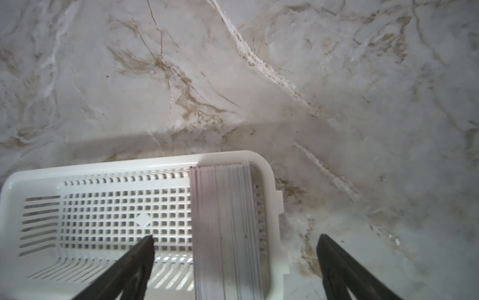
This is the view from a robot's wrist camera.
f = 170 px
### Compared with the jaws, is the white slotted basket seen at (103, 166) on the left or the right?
left

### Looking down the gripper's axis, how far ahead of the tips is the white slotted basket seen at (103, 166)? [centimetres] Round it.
roughly 6 cm

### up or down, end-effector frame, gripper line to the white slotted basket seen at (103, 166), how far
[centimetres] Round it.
1 cm up

